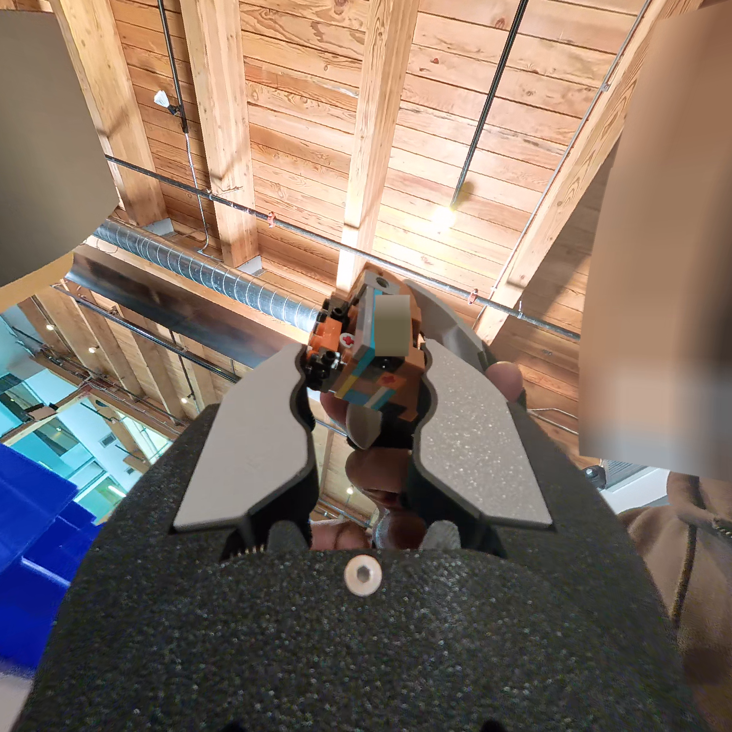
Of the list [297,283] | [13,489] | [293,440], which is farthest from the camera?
[297,283]

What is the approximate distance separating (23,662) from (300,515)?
355 mm

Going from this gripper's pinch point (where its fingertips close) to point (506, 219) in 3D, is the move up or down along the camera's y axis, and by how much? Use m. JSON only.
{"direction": "up", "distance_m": 1.015}

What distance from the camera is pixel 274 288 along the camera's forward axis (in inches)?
100.59

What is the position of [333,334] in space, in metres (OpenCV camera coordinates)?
(-0.012, -0.012, 0.116)

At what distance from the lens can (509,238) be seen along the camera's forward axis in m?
2.213

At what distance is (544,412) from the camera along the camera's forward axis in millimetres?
2963

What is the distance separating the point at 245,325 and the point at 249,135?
5.270 feet

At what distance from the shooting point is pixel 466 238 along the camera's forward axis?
2.332m

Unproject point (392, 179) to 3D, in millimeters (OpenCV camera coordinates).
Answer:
(201, -1399, 2302)

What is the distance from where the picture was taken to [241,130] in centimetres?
246.8

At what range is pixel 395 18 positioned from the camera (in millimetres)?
1565

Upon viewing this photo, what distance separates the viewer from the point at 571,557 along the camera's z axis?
0.182 ft

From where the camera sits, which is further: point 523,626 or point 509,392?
point 509,392

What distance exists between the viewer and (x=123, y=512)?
6.3 cm

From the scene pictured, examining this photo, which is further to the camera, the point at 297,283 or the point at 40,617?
the point at 297,283

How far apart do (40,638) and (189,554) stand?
0.338 metres

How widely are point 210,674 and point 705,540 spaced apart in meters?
0.299

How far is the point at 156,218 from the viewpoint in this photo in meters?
3.428

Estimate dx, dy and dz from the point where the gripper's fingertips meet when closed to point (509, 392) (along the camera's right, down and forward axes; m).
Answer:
(0.069, 0.022, 0.002)

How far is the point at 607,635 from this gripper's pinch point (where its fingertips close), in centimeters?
11.6

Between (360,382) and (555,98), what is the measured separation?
7.944 ft

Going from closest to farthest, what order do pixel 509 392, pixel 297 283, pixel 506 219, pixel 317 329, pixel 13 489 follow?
pixel 317 329 → pixel 509 392 → pixel 13 489 → pixel 506 219 → pixel 297 283

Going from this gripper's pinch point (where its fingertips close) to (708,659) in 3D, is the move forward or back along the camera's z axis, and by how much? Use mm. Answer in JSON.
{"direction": "forward", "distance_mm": 21}

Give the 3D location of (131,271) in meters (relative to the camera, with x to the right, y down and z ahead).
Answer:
(-2.571, -1.040, 3.370)

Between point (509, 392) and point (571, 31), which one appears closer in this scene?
point (509, 392)

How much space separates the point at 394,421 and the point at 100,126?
4.037 metres
